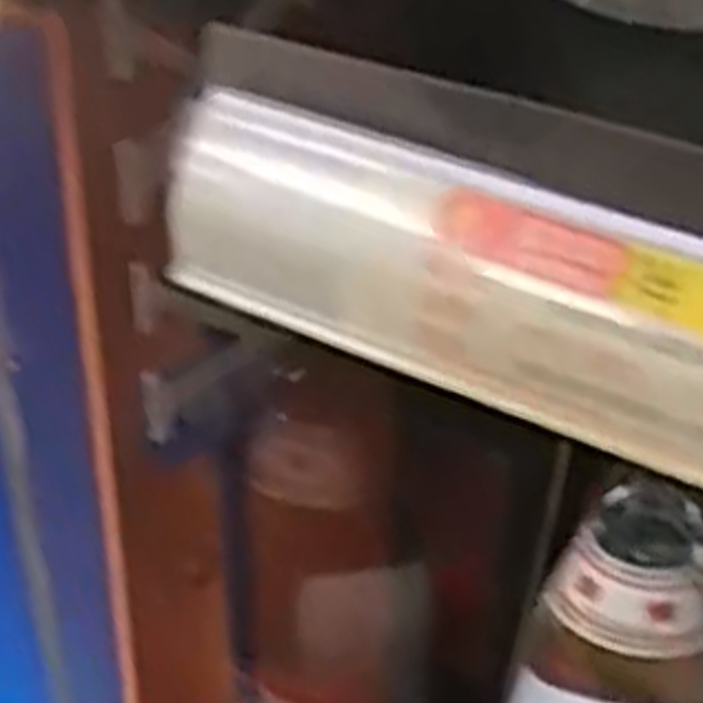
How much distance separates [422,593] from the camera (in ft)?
1.719

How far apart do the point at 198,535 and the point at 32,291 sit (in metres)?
0.087

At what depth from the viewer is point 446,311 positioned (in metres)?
0.226

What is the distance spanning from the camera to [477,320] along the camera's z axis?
0.224 meters

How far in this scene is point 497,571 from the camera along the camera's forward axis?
1.718ft

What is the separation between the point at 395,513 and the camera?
506 mm

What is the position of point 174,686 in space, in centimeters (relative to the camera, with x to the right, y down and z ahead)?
(-5.0, 9.4, 41.6)

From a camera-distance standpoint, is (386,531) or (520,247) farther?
(386,531)

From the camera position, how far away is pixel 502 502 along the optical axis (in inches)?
20.11

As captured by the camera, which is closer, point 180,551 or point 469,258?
point 469,258

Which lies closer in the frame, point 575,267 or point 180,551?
point 575,267

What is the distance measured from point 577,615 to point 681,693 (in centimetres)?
6.0

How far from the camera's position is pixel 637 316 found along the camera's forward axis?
8.36 inches

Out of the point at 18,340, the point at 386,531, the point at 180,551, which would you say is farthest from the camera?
the point at 386,531

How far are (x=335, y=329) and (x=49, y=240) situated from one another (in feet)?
0.358

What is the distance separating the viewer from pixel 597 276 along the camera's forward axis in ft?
0.706

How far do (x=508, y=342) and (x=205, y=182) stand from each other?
0.206ft

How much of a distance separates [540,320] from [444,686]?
0.345 m

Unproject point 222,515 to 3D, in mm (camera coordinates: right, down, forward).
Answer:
(-34, 44, 397)

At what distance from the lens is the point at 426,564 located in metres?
0.519

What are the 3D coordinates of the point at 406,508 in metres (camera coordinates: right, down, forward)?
(0.019, 0.054, 0.505)

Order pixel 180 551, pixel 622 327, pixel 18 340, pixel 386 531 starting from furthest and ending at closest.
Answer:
pixel 386 531
pixel 180 551
pixel 18 340
pixel 622 327

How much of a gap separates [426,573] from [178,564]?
146 millimetres
